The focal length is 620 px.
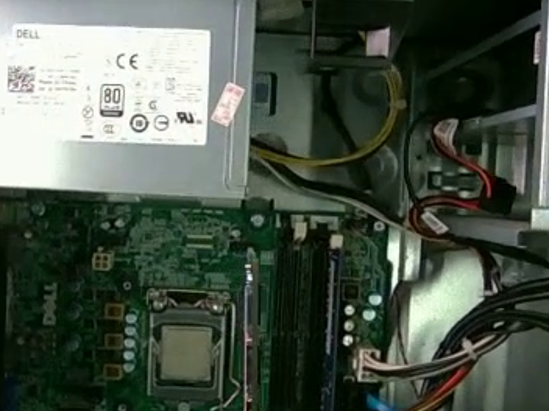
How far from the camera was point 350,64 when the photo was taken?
9.19 inches

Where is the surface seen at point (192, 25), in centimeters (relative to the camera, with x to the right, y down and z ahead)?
(-3.0, -6.6, 22.5)

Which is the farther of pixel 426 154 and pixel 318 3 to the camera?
pixel 426 154

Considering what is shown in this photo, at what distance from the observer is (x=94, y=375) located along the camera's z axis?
36.5cm

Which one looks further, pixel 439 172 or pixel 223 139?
pixel 439 172

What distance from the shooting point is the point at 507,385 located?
16.04 inches

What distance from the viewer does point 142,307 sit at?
366mm

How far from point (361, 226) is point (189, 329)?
4.65 inches

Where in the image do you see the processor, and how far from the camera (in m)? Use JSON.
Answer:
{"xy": [187, 355], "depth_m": 0.364}

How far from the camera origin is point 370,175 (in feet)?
1.268

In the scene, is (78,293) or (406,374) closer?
(406,374)

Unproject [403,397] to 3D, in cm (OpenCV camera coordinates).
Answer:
(7.4, 11.2, 36.7)

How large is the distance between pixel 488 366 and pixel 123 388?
229 millimetres

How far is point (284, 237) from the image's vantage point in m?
0.368

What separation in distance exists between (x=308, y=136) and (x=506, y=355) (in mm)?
188

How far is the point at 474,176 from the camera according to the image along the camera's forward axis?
1.263 ft

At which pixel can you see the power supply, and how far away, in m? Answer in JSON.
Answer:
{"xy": [86, 78], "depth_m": 0.222}

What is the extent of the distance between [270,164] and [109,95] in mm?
151

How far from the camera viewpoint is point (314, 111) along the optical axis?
15.08 inches
